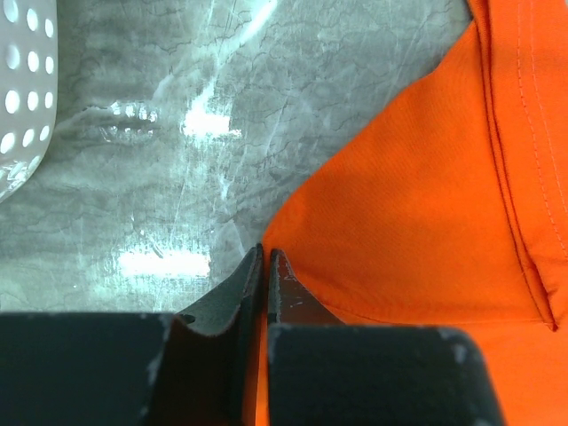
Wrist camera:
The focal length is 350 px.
* **point (213, 95) depth (from camera) (cm):** 14
* **straight-line distance point (213, 95) to point (335, 150) (cm):** 5
* **point (301, 120) z distance from camera (cm):** 14
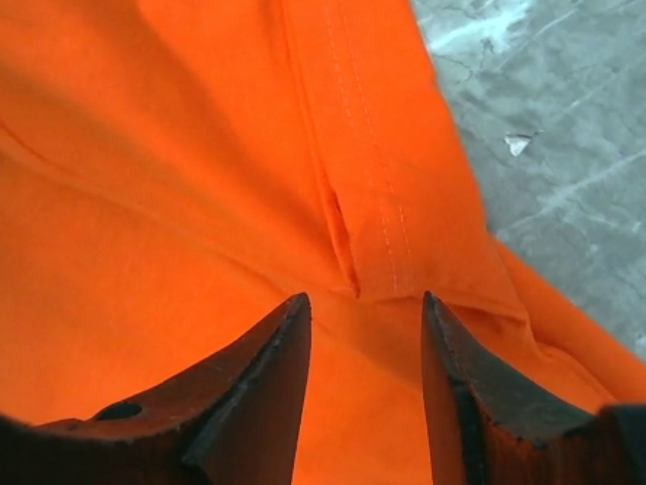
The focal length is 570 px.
* **point (593, 426) depth (from camera) (cm):** 3
* **straight-line distance point (251, 356) to point (522, 6) (cm):** 16
* **point (19, 196) z distance from camera (cm):** 21
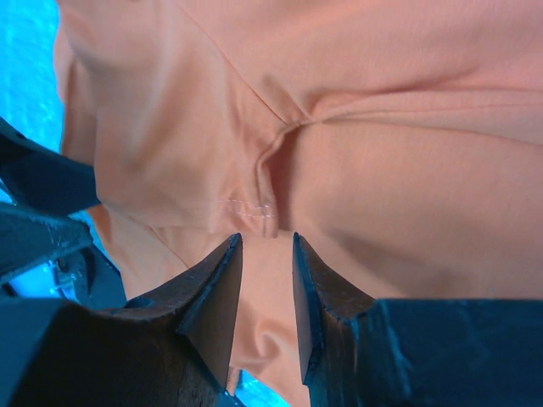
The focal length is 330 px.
* **point (327, 377) depth (from camera) (cm):** 6
* **straight-line distance point (327, 377) to point (424, 47) (cm):** 10
* **point (201, 63) z distance from camera (cm):** 17
